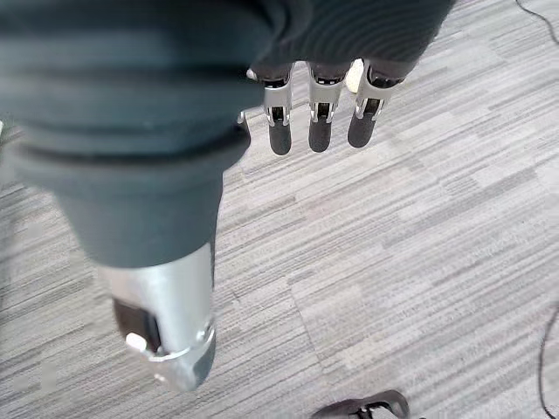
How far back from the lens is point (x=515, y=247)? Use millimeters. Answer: 562
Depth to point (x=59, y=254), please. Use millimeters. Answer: 646
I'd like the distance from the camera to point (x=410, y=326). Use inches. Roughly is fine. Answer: 21
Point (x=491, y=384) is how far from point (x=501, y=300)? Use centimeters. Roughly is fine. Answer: 15
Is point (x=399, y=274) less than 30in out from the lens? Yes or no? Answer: Yes.
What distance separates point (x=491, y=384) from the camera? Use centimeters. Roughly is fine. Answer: 48
